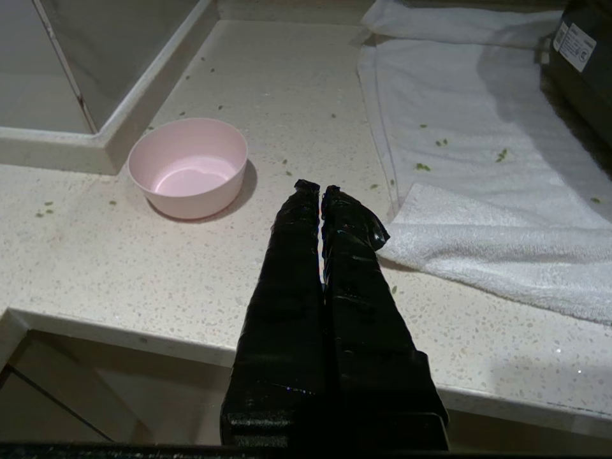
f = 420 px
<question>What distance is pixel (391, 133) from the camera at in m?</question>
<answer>about 0.496 m</answer>
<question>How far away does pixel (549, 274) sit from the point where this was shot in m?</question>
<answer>about 0.350 m</answer>
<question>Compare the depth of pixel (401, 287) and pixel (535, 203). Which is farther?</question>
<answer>pixel (535, 203)</answer>
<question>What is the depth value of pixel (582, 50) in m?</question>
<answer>about 0.437 m</answer>
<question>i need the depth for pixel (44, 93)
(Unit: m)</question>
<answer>about 0.390 m</answer>
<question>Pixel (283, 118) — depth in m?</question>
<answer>about 0.521 m</answer>
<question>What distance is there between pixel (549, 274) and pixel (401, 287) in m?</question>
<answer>about 0.118 m</answer>
